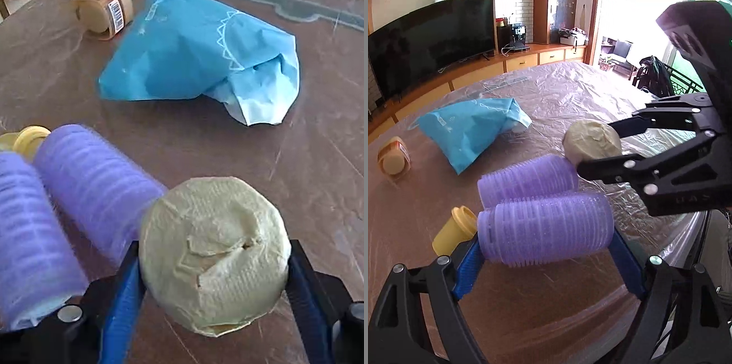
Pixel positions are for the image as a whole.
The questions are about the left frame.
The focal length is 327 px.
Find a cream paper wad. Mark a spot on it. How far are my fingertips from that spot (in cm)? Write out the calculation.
Where the fingertips would meet: at (220, 263), depth ≈ 12.9 cm
Cream paper wad: at (214, 253), depth ≈ 9.8 cm
Ahead = object depth - fingertip depth = 9.8 - 12.9 = -3.1 cm
Right of the fingertips ≈ -0.2 cm
Down from the fingertips ≈ -1.2 cm
Straight-line distance = √(ahead² + right² + down²) = √((-3.1)² + (-0.2)² + (-1.2)²) = 3.3 cm
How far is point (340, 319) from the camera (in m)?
0.07
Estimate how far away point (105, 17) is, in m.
0.24
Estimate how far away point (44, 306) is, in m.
0.10
